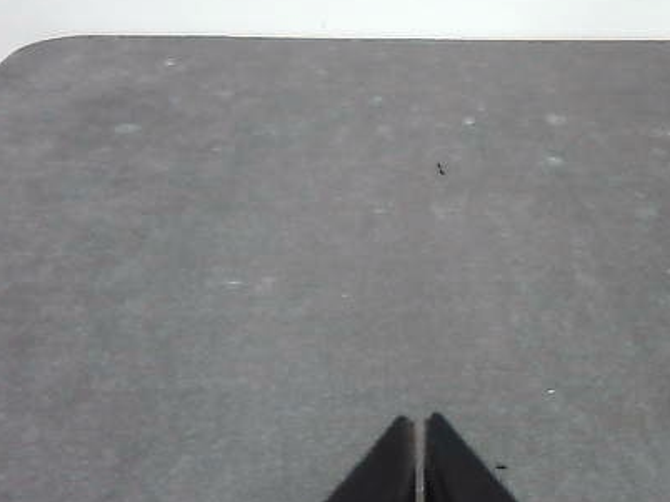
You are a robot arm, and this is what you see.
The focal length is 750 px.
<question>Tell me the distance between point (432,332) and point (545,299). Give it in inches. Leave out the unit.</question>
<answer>2.4</answer>
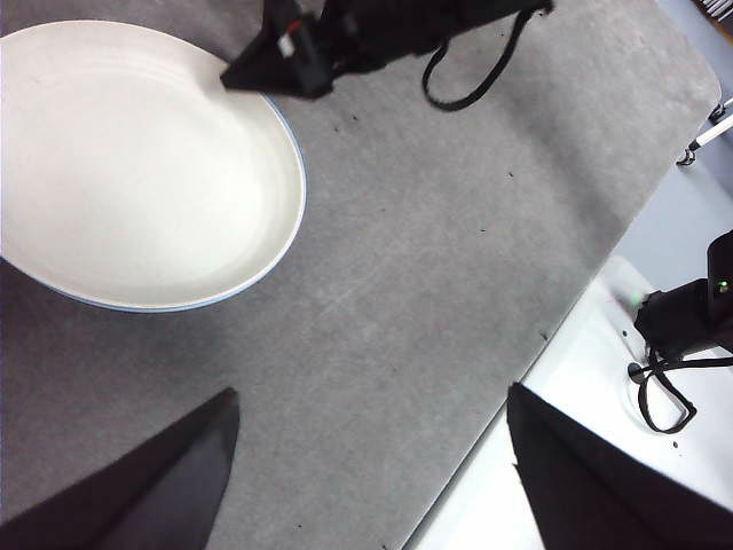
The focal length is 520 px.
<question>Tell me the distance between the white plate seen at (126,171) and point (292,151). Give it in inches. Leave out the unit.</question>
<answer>4.4</answer>
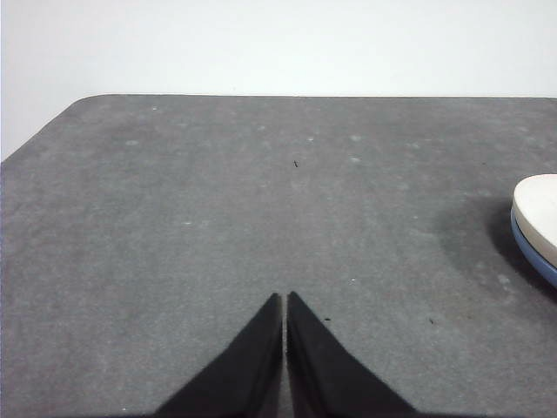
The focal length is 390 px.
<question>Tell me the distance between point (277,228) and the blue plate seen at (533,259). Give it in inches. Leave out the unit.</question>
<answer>8.2</answer>
